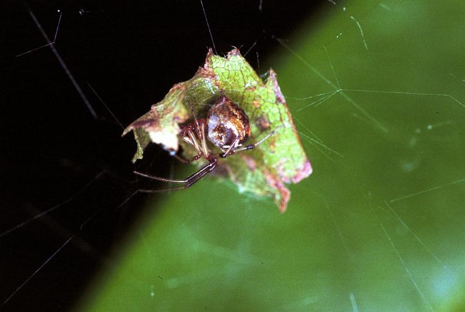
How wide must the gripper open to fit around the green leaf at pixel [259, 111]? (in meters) 0.01 m
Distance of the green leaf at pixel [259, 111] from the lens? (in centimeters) 3 cm
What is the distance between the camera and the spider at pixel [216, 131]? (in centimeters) 3 cm
